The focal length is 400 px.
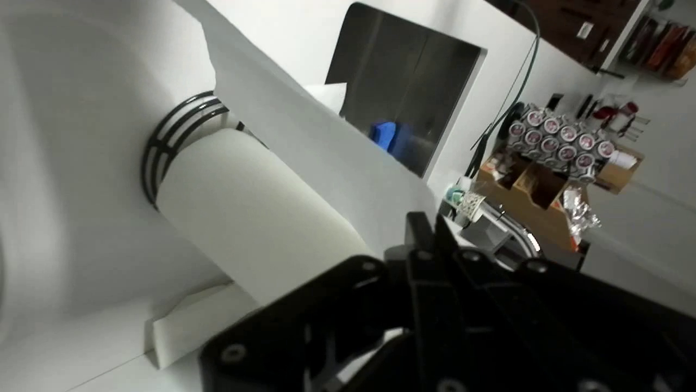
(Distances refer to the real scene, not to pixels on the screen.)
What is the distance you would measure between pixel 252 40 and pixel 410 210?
329 mm

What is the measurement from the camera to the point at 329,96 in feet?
1.761

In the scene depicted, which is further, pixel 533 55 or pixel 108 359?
pixel 533 55

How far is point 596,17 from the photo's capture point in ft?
8.207

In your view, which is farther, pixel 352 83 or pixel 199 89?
pixel 352 83

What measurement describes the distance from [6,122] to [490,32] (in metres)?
0.854

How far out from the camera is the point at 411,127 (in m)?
1.040

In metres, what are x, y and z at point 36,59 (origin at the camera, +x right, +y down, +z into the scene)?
(-0.227, -0.100, 0.289)

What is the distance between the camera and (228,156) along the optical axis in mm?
385

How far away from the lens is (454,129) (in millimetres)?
1021

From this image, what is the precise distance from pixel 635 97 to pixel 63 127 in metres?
3.334

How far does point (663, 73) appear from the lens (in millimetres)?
2630

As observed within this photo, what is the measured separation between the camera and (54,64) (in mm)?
298

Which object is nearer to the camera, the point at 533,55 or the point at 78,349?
the point at 78,349

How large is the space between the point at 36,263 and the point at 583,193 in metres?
1.481

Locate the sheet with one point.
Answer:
(326, 147)

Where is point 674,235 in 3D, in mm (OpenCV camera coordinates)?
(2258, 266, 2789)

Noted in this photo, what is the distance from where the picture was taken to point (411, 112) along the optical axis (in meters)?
1.015
